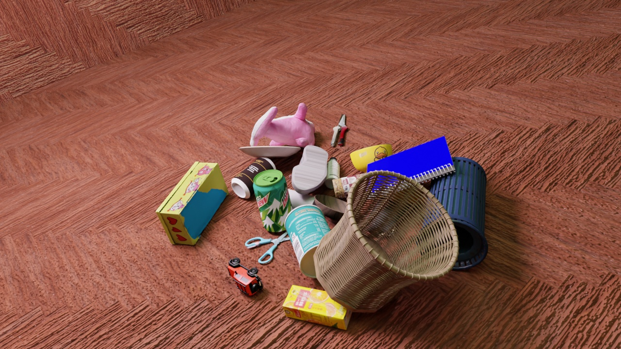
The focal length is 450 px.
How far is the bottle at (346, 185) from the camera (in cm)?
119.1
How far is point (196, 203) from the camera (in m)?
1.171
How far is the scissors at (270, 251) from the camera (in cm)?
109.6
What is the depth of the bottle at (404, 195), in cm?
113.4
